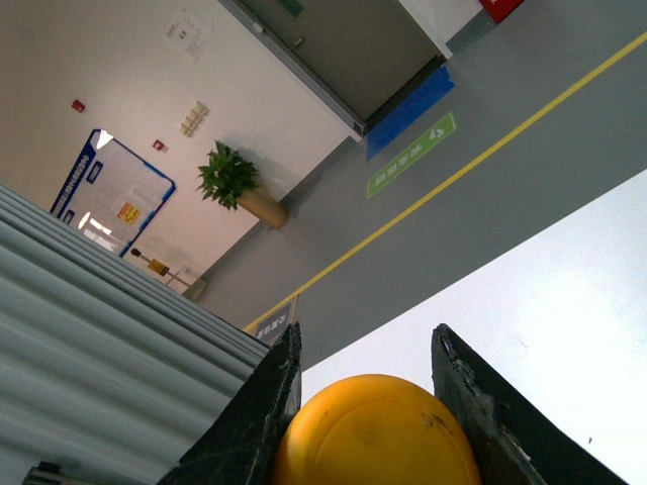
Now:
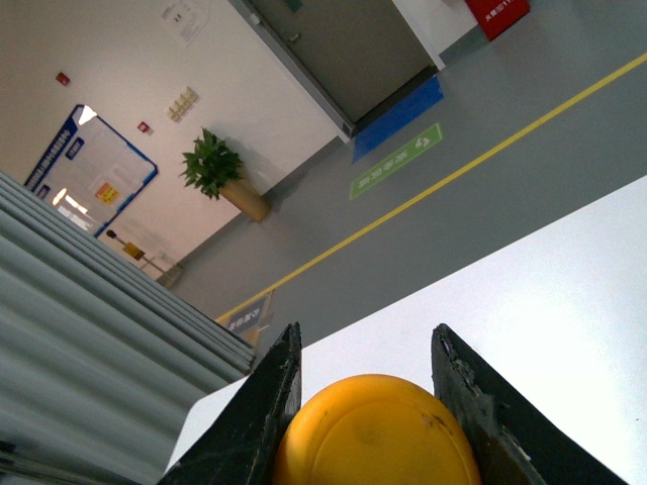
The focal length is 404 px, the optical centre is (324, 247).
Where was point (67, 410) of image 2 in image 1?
[105, 429]
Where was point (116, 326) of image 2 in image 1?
[146, 343]
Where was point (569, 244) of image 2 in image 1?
[608, 224]
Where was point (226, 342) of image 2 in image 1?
[254, 349]
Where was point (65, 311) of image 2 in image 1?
[96, 332]
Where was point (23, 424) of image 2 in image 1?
[65, 445]
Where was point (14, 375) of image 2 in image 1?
[53, 397]
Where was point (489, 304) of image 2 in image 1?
[525, 295]
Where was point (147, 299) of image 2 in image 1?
[174, 314]
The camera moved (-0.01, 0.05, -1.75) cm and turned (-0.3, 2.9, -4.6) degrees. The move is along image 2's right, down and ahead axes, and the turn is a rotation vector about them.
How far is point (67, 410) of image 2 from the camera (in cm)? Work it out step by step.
Match in image 1: (105, 429)
Lens distortion: small
Corrected for the turn = (105, 429) rotated by (0.3, -2.9, 4.6) degrees = (64, 412)
Shift in x = 64 - 67 = -3 px, too small to triangulate
Estimated depth ≈ 145.4 cm
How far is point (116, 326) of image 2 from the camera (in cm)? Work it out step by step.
Match in image 1: (146, 343)
Lens distortion: small
Corrected for the turn = (146, 343) rotated by (0.3, -2.9, 4.6) degrees = (114, 327)
Shift in x = 114 - 116 = -2 px, too small to triangulate
Estimated depth ≈ 174.4 cm
